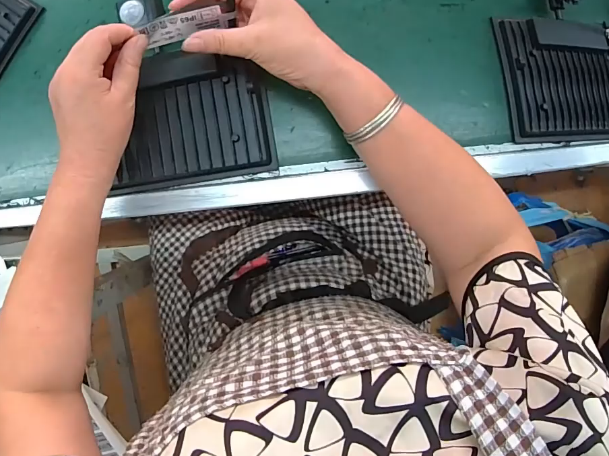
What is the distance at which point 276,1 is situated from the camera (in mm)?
278

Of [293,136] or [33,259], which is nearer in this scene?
[33,259]

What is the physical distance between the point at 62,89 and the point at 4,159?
0.683ft

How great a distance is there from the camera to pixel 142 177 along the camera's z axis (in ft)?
1.17

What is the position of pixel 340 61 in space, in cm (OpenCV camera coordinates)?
(3.2, -12.1, 29.0)

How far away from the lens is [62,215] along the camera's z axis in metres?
0.27

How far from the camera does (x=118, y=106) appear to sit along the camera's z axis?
0.879 feet

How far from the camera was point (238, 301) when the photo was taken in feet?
1.44

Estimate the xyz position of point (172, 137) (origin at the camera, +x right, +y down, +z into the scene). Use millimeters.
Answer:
(-118, -82, 353)

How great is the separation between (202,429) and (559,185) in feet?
4.31

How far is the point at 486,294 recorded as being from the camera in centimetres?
28.6

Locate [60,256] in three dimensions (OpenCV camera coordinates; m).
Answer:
(-0.178, 0.024, 0.266)

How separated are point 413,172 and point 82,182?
0.813 ft

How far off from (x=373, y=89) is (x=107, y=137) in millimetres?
201

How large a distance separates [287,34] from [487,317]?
9.91 inches

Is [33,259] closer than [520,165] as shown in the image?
Yes

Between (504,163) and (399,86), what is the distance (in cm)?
13.1

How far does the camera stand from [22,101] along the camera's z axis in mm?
365

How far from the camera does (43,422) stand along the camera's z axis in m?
0.23

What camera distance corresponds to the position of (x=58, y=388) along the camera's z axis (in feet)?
0.86
